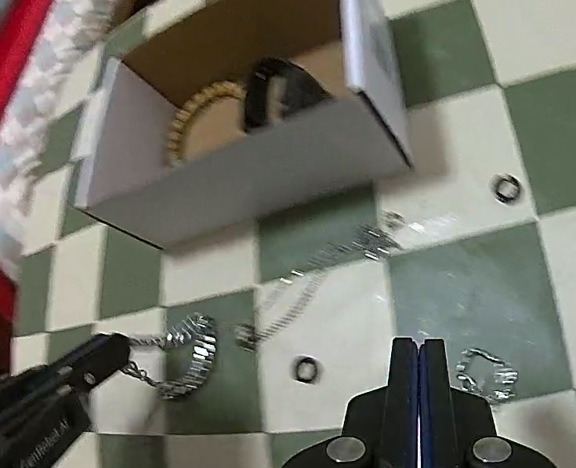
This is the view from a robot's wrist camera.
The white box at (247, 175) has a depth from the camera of 9.5 inches.
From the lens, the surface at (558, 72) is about 8.5 inches away.
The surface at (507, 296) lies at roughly 7.7 inches from the camera.
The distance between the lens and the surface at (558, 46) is 8.7 inches.
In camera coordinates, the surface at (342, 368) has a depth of 8.9 inches.
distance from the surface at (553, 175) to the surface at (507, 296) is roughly 2.5 inches
